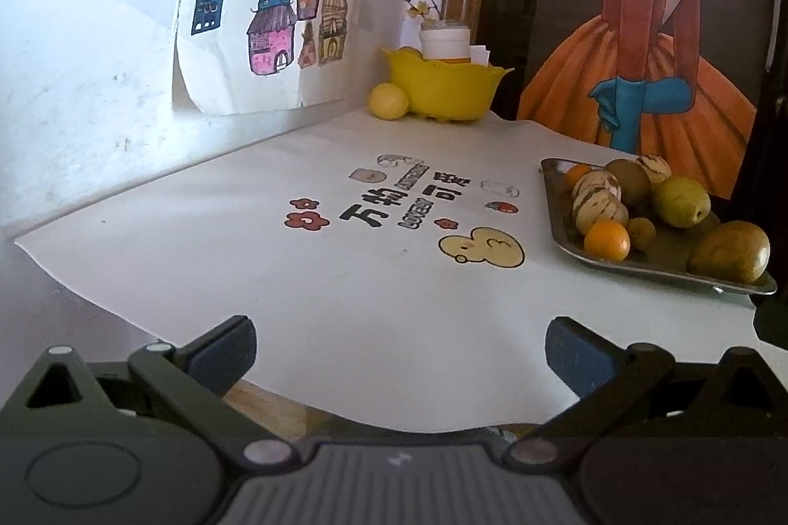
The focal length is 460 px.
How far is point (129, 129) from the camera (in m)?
0.296
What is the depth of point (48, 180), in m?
0.233
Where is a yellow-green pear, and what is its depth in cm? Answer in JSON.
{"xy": [682, 201], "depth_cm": 38.6}
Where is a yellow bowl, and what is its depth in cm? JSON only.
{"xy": [442, 85], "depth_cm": 66.8}
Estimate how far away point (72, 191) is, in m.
0.256
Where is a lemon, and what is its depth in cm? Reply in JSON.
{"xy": [388, 101], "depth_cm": 65.9}
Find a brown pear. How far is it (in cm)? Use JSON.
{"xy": [730, 251], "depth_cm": 27.5}
